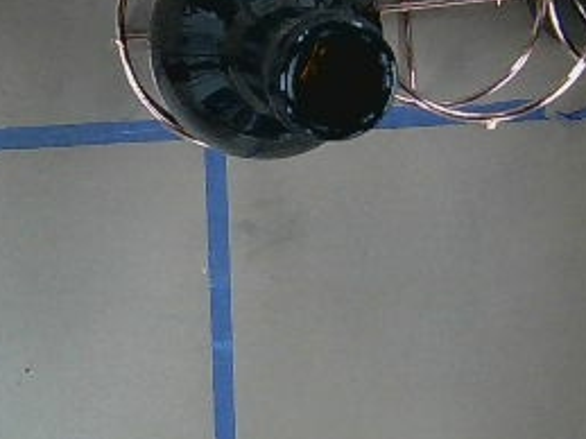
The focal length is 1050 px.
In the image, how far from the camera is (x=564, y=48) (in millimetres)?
494

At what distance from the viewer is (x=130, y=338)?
0.488 metres

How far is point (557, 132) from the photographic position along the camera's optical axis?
1.647 feet

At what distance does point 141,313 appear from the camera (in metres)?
0.487

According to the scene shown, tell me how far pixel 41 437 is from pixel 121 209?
0.383 feet

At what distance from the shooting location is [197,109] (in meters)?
0.310

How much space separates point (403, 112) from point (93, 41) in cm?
14.5

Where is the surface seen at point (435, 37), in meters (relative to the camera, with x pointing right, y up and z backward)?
(0.064, 0.083, -0.484)

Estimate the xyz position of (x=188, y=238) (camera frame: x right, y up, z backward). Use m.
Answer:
(-0.048, -0.009, -0.484)

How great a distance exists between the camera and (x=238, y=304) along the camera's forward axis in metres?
0.493

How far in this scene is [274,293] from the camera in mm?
495

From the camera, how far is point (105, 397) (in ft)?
1.610

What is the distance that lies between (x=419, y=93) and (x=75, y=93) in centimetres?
15.7

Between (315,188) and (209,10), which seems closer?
(209,10)

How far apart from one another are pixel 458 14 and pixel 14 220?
0.731 feet

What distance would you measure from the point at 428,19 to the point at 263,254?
131mm

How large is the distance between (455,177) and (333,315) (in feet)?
0.282

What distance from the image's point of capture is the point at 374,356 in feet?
1.663

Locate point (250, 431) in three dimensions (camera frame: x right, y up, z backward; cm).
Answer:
(-2.1, -10.2, -50.4)
